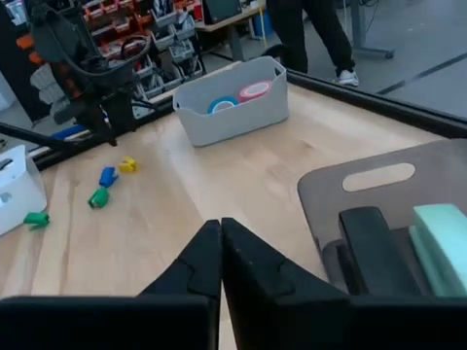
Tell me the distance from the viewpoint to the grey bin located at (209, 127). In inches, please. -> 21.1 inches
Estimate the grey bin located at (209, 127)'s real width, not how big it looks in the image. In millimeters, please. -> 182 millimeters
